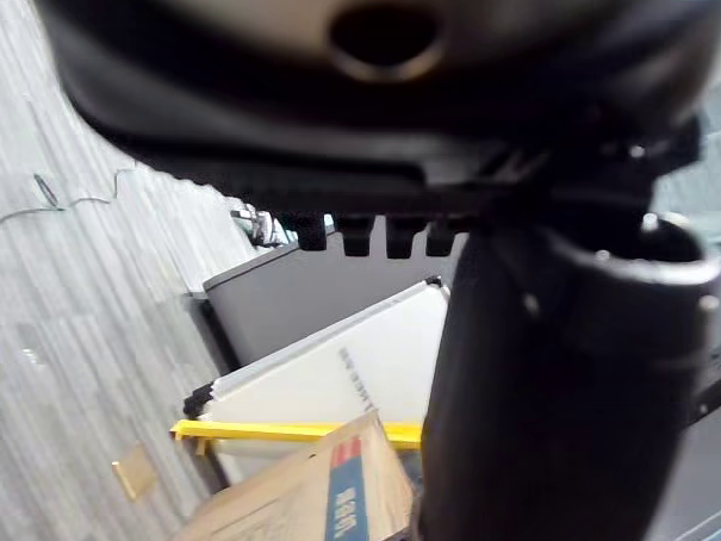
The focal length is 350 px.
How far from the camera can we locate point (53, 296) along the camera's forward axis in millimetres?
868

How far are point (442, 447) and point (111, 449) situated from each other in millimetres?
1024

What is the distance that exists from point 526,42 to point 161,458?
1172mm

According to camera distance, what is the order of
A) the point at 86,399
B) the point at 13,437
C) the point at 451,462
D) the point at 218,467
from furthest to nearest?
the point at 218,467 > the point at 86,399 > the point at 13,437 > the point at 451,462

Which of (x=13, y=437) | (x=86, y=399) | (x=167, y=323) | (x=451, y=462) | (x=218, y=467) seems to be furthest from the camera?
(x=167, y=323)

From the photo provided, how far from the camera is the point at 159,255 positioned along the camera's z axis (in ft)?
4.508

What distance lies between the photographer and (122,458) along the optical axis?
0.830 meters

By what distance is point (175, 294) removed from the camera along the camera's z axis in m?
1.350

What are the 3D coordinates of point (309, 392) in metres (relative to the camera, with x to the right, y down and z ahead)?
(-0.156, 0.373, 1.061)

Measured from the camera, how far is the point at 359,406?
1041 mm

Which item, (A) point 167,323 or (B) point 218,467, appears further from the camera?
(A) point 167,323

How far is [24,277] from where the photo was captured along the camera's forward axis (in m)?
0.821

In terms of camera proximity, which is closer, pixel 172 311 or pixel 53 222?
pixel 53 222

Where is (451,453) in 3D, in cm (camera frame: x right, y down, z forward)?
(1.6, 3.3, 6.1)

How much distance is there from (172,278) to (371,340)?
2.709ft

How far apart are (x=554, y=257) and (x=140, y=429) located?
44.50 inches

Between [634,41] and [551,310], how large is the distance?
0.033m

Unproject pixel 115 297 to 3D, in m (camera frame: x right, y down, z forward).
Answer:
(-0.716, 0.080, 1.062)

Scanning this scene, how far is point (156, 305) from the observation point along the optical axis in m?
1.223

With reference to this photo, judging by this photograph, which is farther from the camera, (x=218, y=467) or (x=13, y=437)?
(x=218, y=467)

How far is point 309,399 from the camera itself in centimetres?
105.4

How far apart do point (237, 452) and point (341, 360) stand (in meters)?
0.386

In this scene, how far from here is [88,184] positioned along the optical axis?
3.883 feet
